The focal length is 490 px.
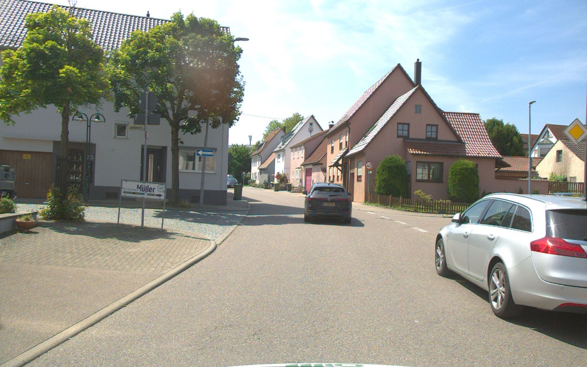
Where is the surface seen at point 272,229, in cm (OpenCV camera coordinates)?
(-85, 152, 1603)

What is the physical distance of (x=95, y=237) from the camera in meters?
11.3

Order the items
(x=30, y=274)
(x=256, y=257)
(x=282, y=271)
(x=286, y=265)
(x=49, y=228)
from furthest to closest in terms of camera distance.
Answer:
(x=49, y=228), (x=256, y=257), (x=286, y=265), (x=282, y=271), (x=30, y=274)

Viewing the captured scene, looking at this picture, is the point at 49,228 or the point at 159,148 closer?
the point at 49,228

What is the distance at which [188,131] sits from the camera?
22.7 metres

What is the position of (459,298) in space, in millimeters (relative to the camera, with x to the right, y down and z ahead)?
(2263, 1567, 6909)

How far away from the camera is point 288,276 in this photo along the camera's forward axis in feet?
27.6

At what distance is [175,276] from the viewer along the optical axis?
8143mm

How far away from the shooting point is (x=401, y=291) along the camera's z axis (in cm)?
724

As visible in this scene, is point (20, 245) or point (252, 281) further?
point (20, 245)

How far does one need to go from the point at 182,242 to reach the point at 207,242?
69 cm

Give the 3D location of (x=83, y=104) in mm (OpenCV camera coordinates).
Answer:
(-6347, -2133, 14594)

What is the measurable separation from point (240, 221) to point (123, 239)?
714 centimetres

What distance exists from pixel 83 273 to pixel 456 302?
18.0ft

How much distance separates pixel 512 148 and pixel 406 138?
1802 centimetres

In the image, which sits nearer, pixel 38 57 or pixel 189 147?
pixel 38 57

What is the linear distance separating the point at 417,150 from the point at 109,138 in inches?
779

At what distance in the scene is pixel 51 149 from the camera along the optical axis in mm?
23237

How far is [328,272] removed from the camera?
852 centimetres

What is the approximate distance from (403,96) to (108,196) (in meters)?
23.2

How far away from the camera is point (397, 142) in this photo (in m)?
34.9

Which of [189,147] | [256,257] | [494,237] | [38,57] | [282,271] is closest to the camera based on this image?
[494,237]

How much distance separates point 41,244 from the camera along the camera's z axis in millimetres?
9792
